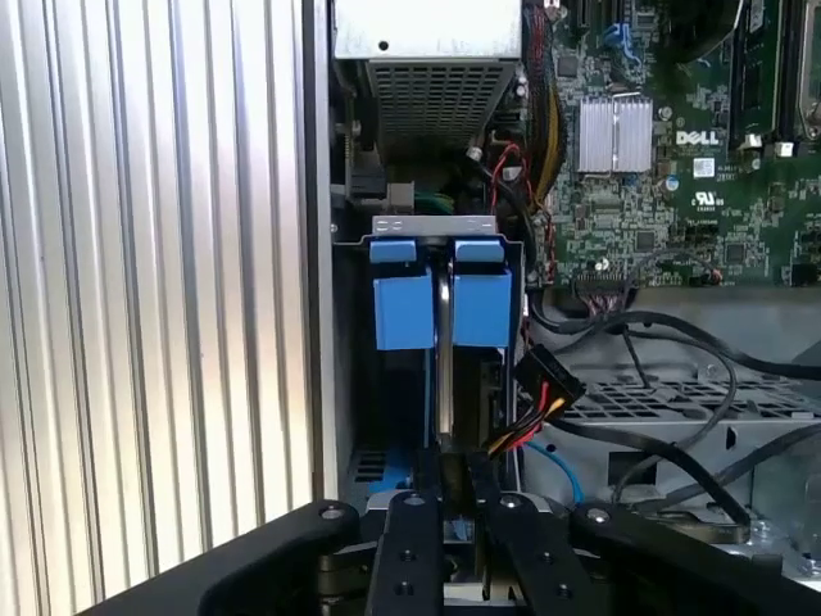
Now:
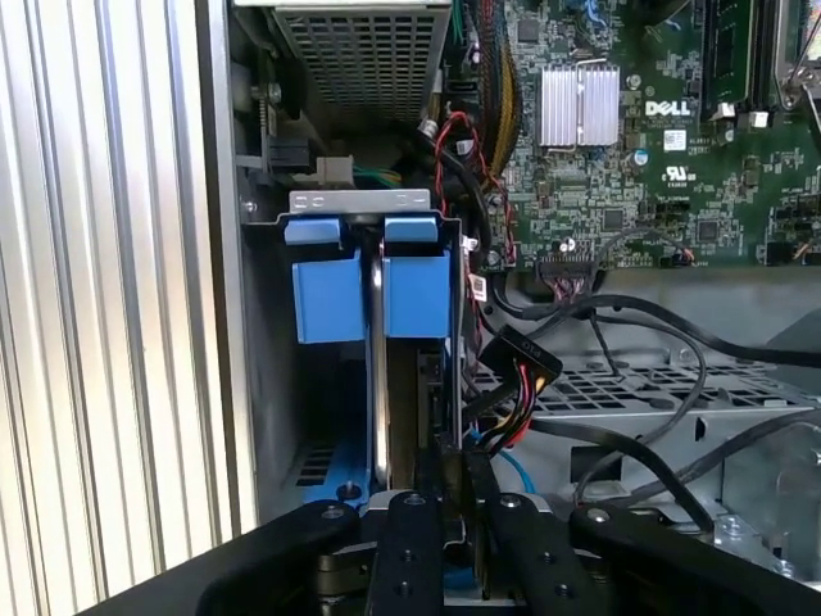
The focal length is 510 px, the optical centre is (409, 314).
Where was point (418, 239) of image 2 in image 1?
[485, 259]
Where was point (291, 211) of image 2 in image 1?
[374, 233]
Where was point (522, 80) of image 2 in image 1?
[563, 112]
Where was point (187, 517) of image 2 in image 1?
[237, 515]
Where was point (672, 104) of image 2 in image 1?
[702, 134]
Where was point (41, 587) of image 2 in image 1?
[100, 576]
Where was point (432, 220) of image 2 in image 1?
[497, 242]
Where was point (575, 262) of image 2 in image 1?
[608, 280]
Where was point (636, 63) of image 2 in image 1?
[668, 96]
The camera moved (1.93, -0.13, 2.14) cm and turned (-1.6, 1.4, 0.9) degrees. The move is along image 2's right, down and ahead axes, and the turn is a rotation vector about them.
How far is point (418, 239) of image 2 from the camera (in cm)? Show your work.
In image 1: (485, 259)
Lens distortion: small
Corrected for the turn = (485, 259) rotated by (1.6, -1.4, -0.9) degrees = (472, 244)
Parallax in x = 472 - 418 = 54 px
Pixels from centre = 472 - 409 = 63 px
Depth = (focal length · move right - pixels from centre · move ahead) / parallax = (510 · 1.93 - 63 · 2.14) / 54 = (984.3 - 134.82) / 54 = 849.48 / 54 = 15.7 cm
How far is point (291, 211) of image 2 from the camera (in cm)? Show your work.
In image 1: (374, 233)
Lens distortion: small
Corrected for the turn = (374, 233) rotated by (1.6, -1.4, -0.9) degrees = (360, 219)
Parallax in x = 360 - 291 = 69 px
Pixels from centre = 360 - 409 = -49 px
Depth = (focal length · move right - pixels from centre · move ahead) / parallax = (510 · 1.93 - (-49) · 2.14) / 69 = (984.3 - (-104.86)) / 69 = 1089.16 / 69 = 15.8 cm
